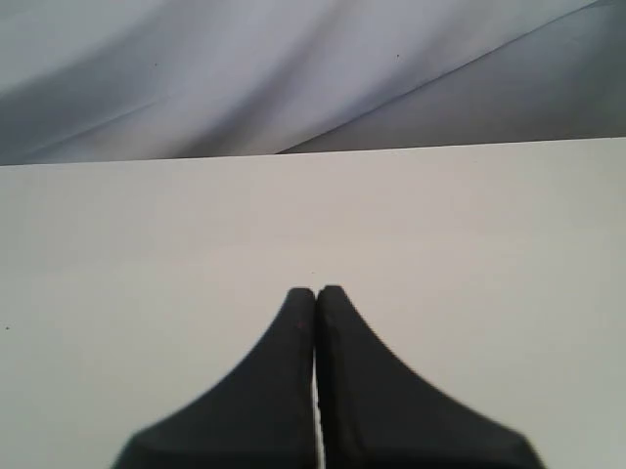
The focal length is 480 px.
- Tell me how much more distant point (623, 49) is than point (139, 252).
- 15.2 inches
- Tell me how much more distant point (175, 26) is than point (539, 233).
- 13.7 inches
- Tell me how much more distant point (588, 53) is than point (101, 241).
- 14.5 inches
- How far away from the viewer does point (453, 63) sit?
- 34.7 inches
- how far is it point (623, 49) to point (175, 26)
- 31.4 inches
